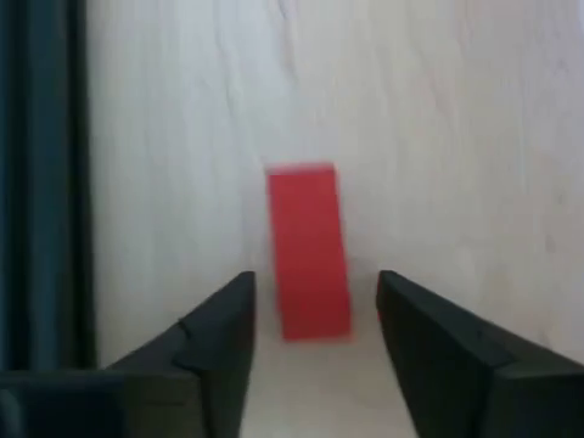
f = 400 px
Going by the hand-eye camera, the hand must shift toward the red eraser up.
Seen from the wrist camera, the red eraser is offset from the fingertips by 0.1in to the left.
